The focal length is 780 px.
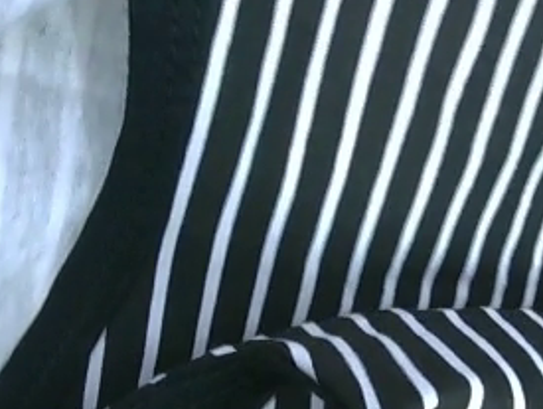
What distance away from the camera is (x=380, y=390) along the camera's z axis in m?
0.138

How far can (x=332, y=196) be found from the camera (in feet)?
0.529

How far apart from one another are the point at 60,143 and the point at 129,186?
0.014 m

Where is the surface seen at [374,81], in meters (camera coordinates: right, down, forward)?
(0.020, -0.024, 0.154)

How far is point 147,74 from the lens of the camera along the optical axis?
14.1cm

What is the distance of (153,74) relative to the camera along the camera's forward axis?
5.54 inches

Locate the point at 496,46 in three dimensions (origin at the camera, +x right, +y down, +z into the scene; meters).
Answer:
(0.047, -0.033, 0.161)

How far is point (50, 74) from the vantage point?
0.136 metres

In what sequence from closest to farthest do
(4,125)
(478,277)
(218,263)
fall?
(4,125), (218,263), (478,277)

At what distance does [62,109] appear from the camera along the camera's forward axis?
0.452 feet

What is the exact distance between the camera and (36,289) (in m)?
0.145

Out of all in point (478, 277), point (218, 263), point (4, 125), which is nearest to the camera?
point (4, 125)

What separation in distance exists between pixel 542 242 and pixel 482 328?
3.0cm

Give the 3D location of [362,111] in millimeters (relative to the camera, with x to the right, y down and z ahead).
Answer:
(18, -18, 156)

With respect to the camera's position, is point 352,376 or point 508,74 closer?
point 352,376

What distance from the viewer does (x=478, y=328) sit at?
0.169 metres

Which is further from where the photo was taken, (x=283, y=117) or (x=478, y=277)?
(x=478, y=277)

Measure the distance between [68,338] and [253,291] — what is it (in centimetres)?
3.7

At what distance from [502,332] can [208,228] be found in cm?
7.0

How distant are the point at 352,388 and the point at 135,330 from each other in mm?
46

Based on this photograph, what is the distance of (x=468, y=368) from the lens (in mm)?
154

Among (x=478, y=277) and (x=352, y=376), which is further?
(x=478, y=277)
